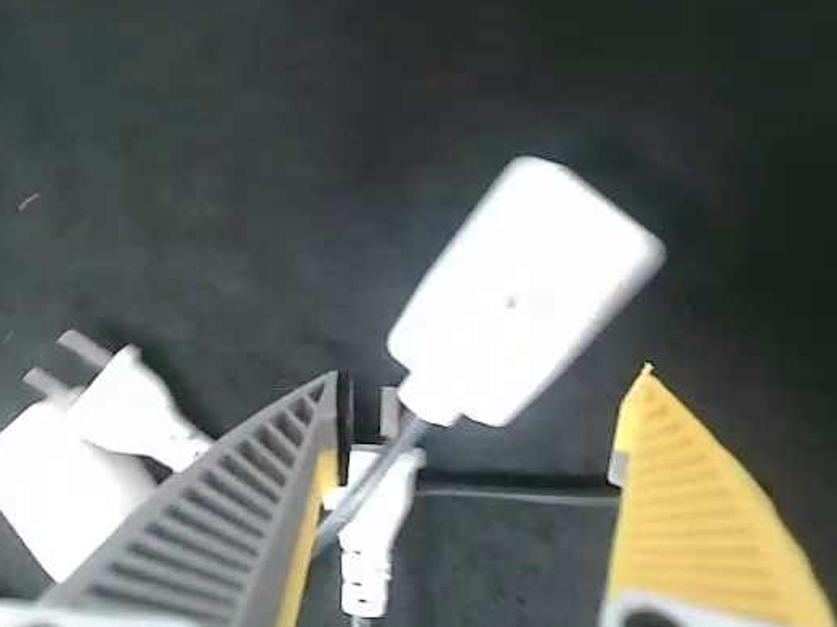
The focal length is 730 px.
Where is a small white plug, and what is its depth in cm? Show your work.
Location: (124, 412)
Edges: (84, 439), (154, 374)
Size in pixels = √((154 − 84)² + (439 − 374)²) = 96 px
True size ≈ 2.4 cm
Distance = focal length × true size ÷ size in pixels = 730 × 2.4 ÷ 96 = 18.2 cm
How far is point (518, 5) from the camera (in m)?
0.152
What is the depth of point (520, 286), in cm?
14.4
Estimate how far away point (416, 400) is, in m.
0.158
